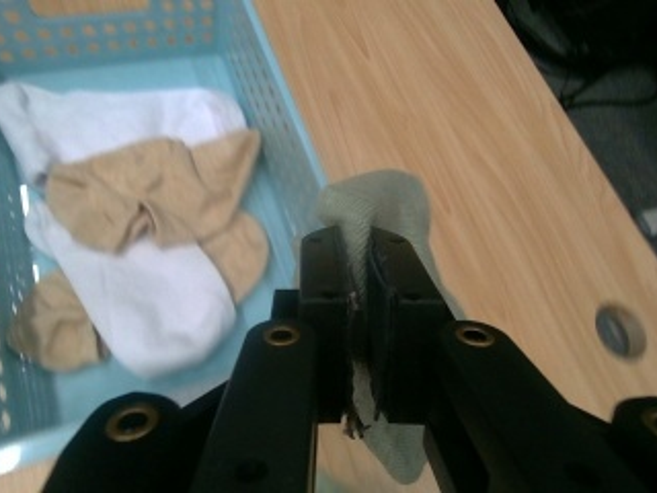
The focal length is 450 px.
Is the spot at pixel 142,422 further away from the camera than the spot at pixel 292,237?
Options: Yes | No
No
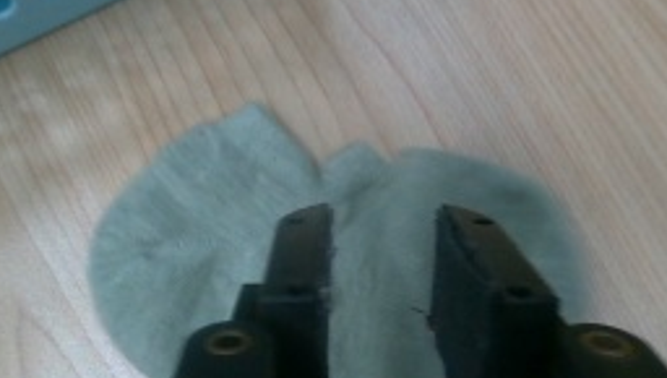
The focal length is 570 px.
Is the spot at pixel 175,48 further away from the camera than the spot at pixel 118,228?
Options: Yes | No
Yes
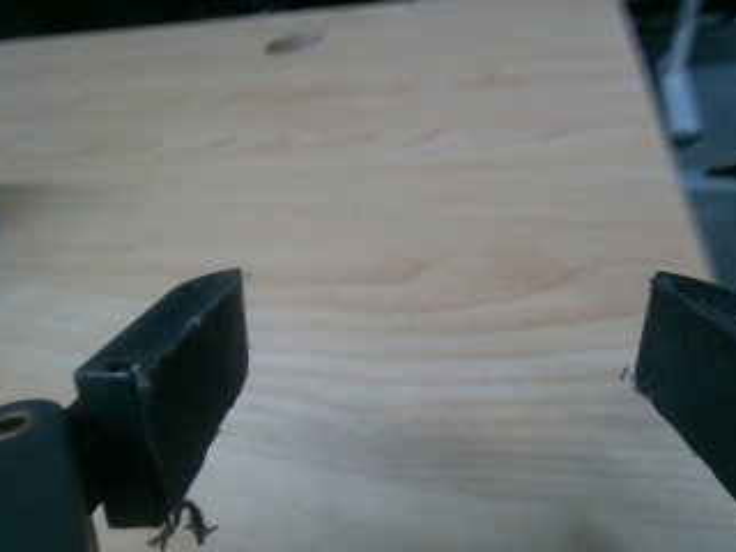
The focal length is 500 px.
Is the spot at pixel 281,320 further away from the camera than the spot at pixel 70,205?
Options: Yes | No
No
